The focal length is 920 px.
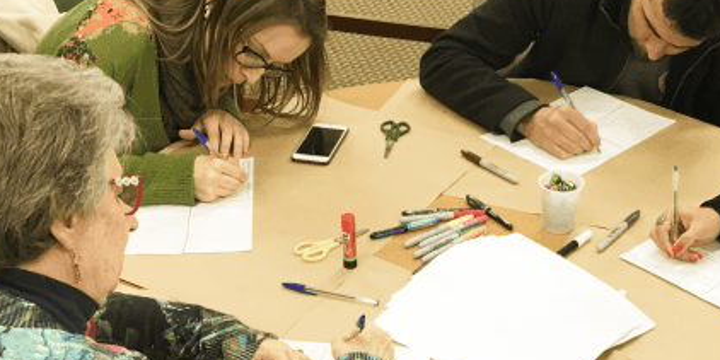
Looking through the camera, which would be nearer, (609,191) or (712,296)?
(712,296)

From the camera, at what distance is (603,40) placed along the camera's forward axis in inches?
80.0

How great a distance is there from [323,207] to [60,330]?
68 cm

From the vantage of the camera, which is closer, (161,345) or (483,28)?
(161,345)

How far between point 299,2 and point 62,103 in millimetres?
785

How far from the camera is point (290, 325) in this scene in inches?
53.9

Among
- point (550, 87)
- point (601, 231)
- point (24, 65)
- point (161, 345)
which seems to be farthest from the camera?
point (550, 87)

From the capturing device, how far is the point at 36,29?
1.94 meters

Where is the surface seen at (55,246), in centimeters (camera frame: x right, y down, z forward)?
(-33, 7, 106)

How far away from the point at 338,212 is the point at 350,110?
1.26ft

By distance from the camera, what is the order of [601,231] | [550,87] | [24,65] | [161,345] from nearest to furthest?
[24,65] → [161,345] → [601,231] → [550,87]

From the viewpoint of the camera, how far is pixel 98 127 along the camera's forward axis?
1059mm

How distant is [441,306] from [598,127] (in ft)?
2.20

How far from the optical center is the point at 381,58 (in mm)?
3628

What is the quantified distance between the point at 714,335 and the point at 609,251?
0.25 meters

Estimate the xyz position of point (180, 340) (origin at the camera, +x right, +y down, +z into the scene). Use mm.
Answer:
(-248, 224, 1306)

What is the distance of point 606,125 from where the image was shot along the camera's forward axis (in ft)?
6.10

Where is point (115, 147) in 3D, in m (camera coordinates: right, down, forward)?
(-0.28, -0.04, 1.11)

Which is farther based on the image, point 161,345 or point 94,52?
point 94,52

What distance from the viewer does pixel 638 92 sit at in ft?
7.08

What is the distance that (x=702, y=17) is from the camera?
1736 millimetres

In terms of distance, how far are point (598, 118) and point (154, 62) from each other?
0.88m

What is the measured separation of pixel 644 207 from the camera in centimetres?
160
